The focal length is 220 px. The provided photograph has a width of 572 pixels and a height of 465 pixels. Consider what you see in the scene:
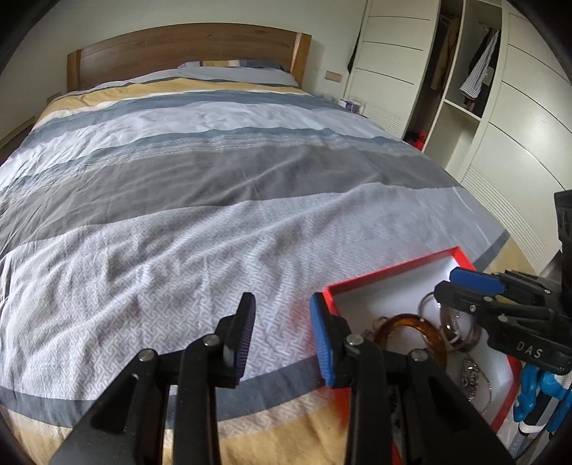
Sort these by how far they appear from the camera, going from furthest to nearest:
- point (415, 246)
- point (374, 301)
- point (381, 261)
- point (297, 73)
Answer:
point (297, 73) > point (415, 246) > point (381, 261) > point (374, 301)

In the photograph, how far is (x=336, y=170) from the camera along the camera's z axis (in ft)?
1.11

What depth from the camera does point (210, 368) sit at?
0.07m

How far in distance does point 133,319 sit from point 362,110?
1997mm

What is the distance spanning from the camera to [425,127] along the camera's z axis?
128.7 centimetres

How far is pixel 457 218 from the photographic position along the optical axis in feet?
1.06

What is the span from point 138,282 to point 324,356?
0.15 meters

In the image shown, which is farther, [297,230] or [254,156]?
[254,156]

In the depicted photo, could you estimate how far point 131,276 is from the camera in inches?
6.01

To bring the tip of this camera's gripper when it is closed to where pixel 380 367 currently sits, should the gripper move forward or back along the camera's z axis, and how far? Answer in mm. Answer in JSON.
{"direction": "back", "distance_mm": 70}

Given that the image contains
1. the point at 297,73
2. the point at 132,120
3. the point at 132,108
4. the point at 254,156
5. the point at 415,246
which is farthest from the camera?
the point at 297,73

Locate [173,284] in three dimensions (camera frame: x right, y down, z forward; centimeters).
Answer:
(-8.8, 3.5, 15.8)

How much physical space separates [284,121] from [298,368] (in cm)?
54.0

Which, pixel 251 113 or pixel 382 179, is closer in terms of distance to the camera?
pixel 382 179

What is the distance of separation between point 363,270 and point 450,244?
0.19m

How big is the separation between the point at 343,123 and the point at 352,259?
1.933 ft

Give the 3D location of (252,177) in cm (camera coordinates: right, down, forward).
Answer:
(-4.0, -8.4, 28.3)

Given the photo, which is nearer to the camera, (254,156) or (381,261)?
(381,261)

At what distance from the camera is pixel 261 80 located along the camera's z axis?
107.5 cm

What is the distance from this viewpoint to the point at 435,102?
1.10m

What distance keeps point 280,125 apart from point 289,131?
5.4cm

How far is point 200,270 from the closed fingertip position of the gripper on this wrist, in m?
0.08

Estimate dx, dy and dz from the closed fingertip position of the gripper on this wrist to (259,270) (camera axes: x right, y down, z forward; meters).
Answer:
(-0.020, -0.010, 0.055)

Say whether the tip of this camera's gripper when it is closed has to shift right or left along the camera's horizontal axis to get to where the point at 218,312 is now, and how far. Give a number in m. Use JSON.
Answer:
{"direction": "left", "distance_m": 0.047}

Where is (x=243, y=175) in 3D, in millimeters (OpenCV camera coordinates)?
(-53, -88, 284)

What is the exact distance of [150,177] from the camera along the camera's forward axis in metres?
0.25

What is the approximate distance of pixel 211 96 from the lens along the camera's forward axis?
0.71 m
